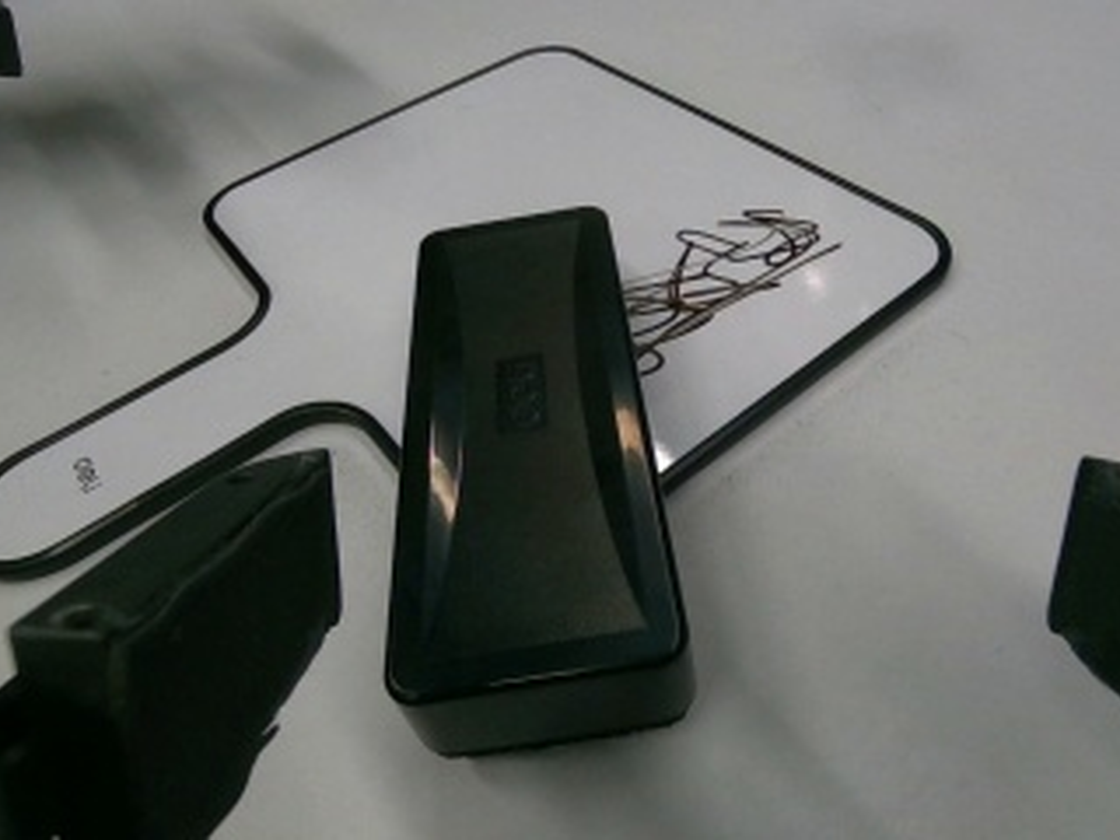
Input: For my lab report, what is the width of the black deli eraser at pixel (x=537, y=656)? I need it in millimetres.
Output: 48
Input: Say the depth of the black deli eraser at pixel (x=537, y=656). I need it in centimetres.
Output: 12.0
